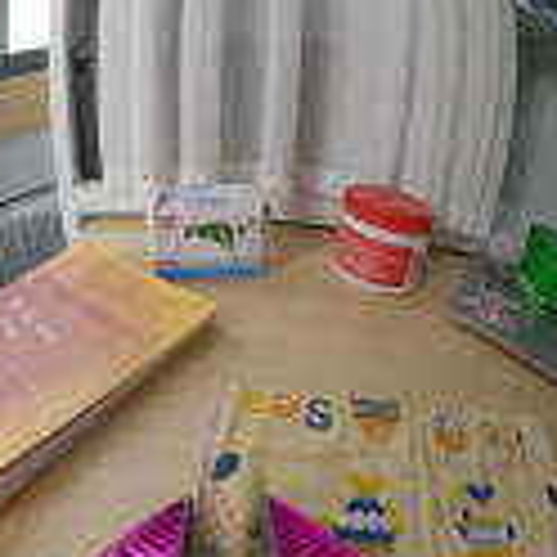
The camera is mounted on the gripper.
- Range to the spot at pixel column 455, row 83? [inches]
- 14.3 in
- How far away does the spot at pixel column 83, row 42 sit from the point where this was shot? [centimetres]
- 37.4 cm
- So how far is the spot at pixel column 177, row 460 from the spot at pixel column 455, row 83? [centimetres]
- 44.9 cm
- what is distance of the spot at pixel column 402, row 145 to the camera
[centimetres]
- 42.5 cm
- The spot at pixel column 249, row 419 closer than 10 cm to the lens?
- no
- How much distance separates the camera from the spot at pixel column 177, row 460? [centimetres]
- 19.7 cm
